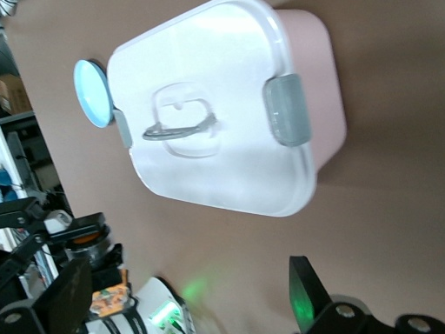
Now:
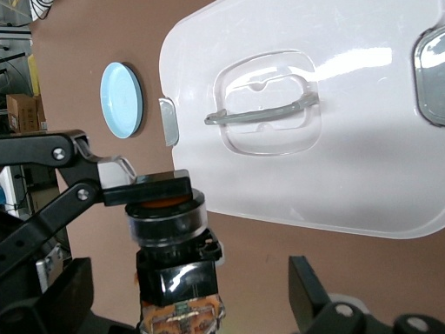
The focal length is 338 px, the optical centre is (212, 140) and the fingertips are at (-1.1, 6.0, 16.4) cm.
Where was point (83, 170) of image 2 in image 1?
[36, 225]
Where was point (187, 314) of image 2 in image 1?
[108, 295]
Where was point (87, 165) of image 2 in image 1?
[38, 222]
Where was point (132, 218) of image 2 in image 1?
[68, 250]
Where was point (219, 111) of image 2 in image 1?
[155, 124]
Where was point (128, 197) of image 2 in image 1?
[65, 237]
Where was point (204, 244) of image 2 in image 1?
[115, 255]
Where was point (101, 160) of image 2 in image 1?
[46, 218]
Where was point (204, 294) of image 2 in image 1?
[115, 284]
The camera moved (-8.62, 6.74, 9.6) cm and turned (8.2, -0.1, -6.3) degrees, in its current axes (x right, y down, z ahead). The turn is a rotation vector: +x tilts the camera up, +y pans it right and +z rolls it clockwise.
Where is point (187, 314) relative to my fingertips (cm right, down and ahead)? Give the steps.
Match in image 1: (108, 295)
Lens distortion: small
Without the rotation = (108, 295) rotated by (-8.2, 0.1, 6.3) degrees = (80, 344)
Disparity in x = 80 - 187 = -107 px
Pixels from centre = 80 - 212 = -132 px
Depth = (focal length × move right - pixels from centre × move ahead) / disparity = (338 × (-8.62) - (-132) × 9.6) / (-107) = (-2913.56 - (-1267.2)) / (-107) = -1646.36 / (-107) = 15.4 cm
Right of the camera = (x - centre x) × depth / focal length = (187 - 212) × 15.4 / 338 = -1.1 cm
Down from the camera = (y - centre y) × depth / focal length = (314 - 140) × 15.4 / 338 = 7.9 cm
Offset = (right, down, depth) - fingertips = (-1.1, 7.9, 15.4) - (-1.1, 6.0, 16.4) = (0.0, 1.9, -1.0) cm
Would closing now pinch that exact spot? no
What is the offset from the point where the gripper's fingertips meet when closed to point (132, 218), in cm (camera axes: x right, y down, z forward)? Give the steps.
Match in image 1: (68, 250)
Lens distortion: small
Without the rotation = (68, 250) rotated by (-8.2, 0.1, 6.3) degrees = (46, 288)
Disparity in x = 46 - 132 = -86 px
Pixels from centre = 46 - 212 = -166 px
Depth = (focal length × move right - pixels from centre × move ahead) / disparity = (338 × (-8.62) - (-166) × 9.6) / (-86) = (-2913.56 - (-1593.6)) / (-86) = -1319.96 / (-86) = 15.3 cm
Right of the camera = (x - centre x) × depth / focal length = (132 - 212) × 15.3 / 338 = -3.6 cm
Down from the camera = (y - centre y) × depth / focal length = (218 - 140) × 15.3 / 338 = 3.5 cm
Offset = (right, down, depth) - fingertips = (-3.6, 3.5, 15.3) - (-1.1, 6.0, 16.4) = (-2.5, -2.5, -1.1) cm
Would closing now pinch that exact spot? no
